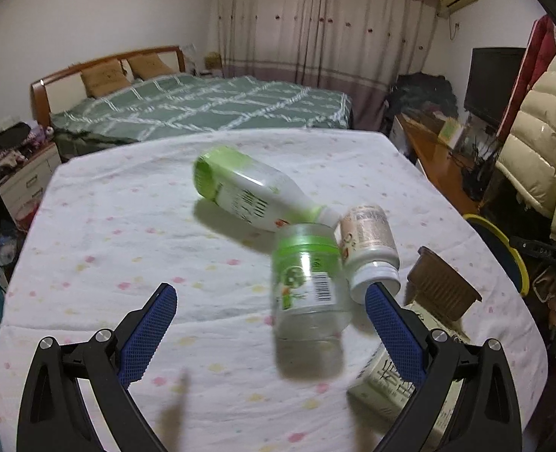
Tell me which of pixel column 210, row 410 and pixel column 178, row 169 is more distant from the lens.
pixel column 178, row 169
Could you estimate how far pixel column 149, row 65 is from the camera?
1.70 m
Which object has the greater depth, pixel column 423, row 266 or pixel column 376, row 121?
pixel column 376, row 121
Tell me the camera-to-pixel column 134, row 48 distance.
1.57 m
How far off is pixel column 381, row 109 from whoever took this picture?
2.44 m
